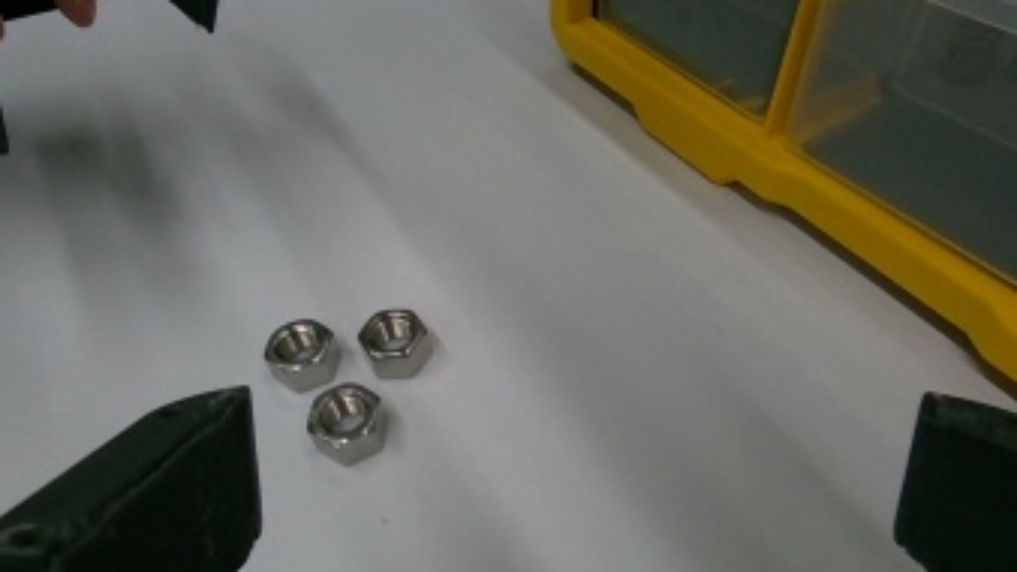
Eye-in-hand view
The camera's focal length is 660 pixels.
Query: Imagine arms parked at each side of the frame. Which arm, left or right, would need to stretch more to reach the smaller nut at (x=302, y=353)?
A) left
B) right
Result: B
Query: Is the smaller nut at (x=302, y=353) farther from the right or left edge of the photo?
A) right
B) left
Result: A
